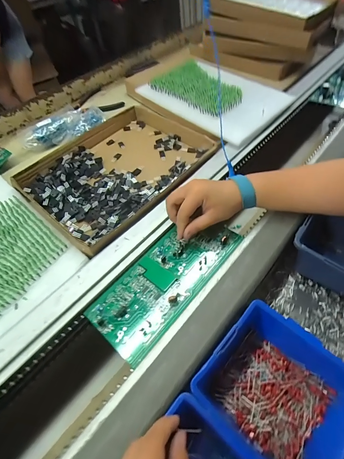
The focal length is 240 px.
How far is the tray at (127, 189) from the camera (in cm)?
46.2
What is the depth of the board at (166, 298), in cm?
32.5
